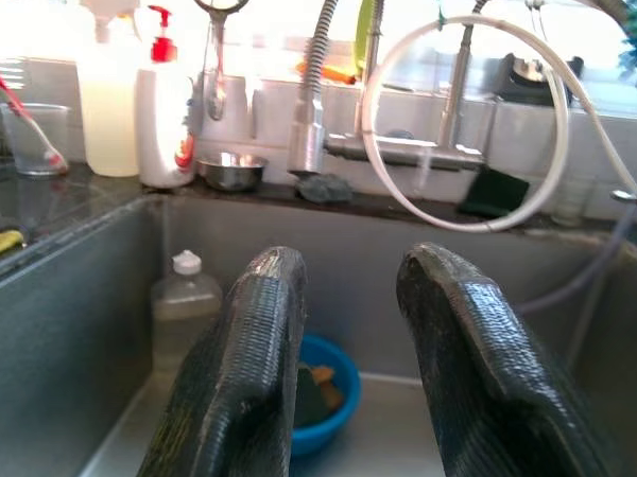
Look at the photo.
Camera distance of the point at x=442, y=214? Reply in plain English.
Answer:
The range from the camera to the point at x=442, y=214 is 50.1 centimeters.
How far do you reckon the point at x=573, y=67 is from the point at x=205, y=267? Reply in plain English.
Answer:
The distance from the point at x=573, y=67 to the point at x=205, y=267 is 50.5 centimeters.
what depth is the point at x=282, y=42 at
Reply in plain English.
Answer:
The image puts the point at x=282, y=42 at a depth of 55.6 centimeters.
Depth to the point at x=573, y=67, please. Reply in plain English.
Answer:
From where the picture was taken, the point at x=573, y=67 is about 49.3 centimeters away.
Estimate how far the point at x=282, y=42 lies from the point at x=427, y=201 in the physical scene. Reply in plain English.
Answer:
Measured in 3D, the distance from the point at x=427, y=201 to the point at x=282, y=42 is 28.2 centimeters.
Please report the distance between the lens and the point at x=523, y=199. Reply in plain English.
Answer:
Measured from the camera, the point at x=523, y=199 is 50.7 centimeters away.
how far away is the point at x=366, y=21 from the camera in this shot
Reply in plain English.
Answer:
Relative to the camera, the point at x=366, y=21 sits at a depth of 46.3 centimeters.
